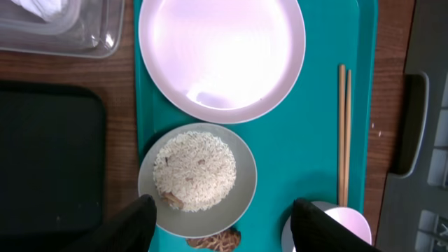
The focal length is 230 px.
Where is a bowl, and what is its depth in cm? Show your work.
Pixel: (222, 45)
Endpoints: (144, 61), (302, 61)
Size in pixels = 302 - 144 = 158 px
True size ~ 17.9 cm
Distance from the camera = focal length * true size / size in pixels = 230 * 17.9 / 158 = 26.1 cm
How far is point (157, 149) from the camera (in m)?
0.236
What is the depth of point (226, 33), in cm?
26.4
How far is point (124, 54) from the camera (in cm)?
24.4
